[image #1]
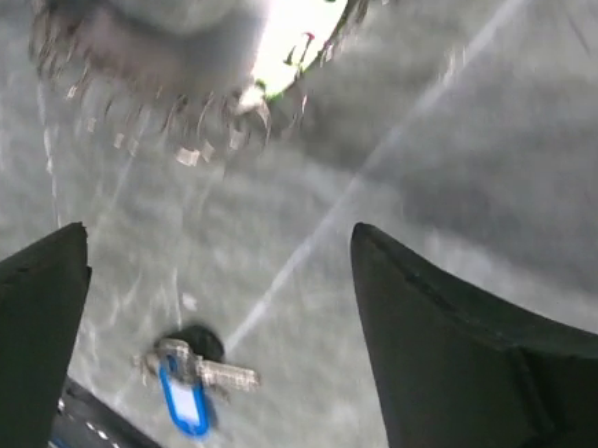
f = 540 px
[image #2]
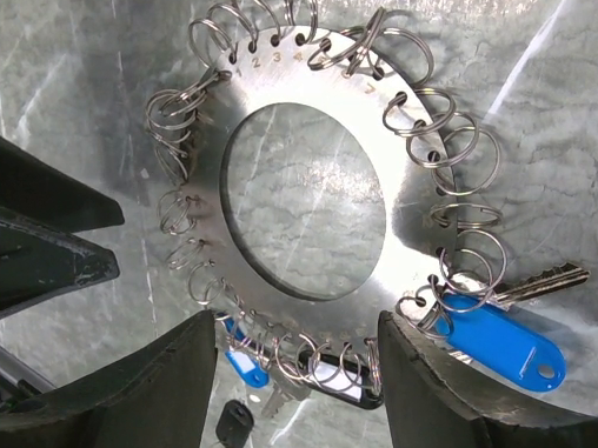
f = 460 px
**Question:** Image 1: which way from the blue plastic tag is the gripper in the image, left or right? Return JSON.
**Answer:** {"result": "right"}

